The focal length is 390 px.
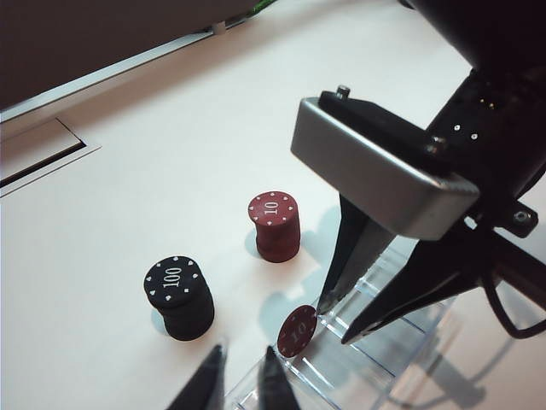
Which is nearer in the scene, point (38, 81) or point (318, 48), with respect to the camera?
point (38, 81)

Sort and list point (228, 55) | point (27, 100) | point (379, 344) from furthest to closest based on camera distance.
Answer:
point (228, 55)
point (27, 100)
point (379, 344)

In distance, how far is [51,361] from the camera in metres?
0.285

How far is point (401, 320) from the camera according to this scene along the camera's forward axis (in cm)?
29.5

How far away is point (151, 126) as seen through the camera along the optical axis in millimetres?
496

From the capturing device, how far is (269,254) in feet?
1.094

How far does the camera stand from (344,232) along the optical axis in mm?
218

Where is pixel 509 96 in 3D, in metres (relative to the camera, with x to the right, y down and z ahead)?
(0.097, -0.046, 0.164)

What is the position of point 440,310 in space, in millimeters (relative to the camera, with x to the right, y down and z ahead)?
(123, 80, 299)

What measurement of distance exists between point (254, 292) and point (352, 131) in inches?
8.55

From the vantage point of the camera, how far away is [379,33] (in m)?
0.662

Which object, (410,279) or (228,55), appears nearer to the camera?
(410,279)

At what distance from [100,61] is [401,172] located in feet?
1.840

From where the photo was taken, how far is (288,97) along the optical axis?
530 millimetres

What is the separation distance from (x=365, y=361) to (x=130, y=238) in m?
0.235

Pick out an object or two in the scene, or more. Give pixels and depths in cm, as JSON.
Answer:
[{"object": "chip", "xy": [299, 329], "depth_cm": 26.8}]

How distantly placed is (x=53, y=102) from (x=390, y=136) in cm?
56.5

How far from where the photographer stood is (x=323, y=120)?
135mm
